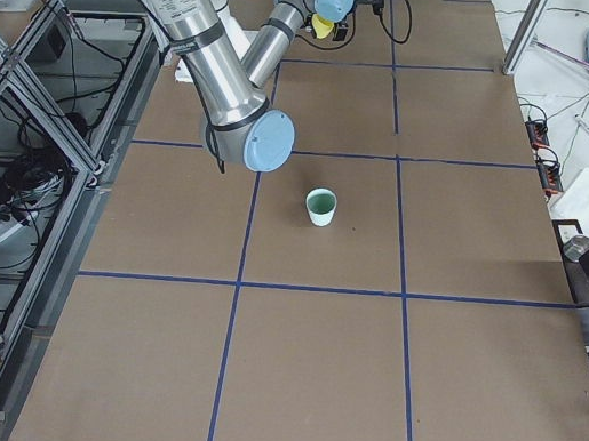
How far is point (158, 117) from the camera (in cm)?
132.7
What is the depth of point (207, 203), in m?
1.149
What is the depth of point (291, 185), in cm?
118.5
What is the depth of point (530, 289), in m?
1.016
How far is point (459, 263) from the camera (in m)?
1.056
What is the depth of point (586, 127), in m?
1.439
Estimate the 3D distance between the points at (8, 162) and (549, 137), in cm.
237.8
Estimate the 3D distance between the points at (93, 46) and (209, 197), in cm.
191.3
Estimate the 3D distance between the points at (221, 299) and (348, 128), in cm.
62.0
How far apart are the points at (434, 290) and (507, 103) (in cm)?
69.8
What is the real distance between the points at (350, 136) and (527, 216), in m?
0.536
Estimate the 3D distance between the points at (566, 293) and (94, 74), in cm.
254.1
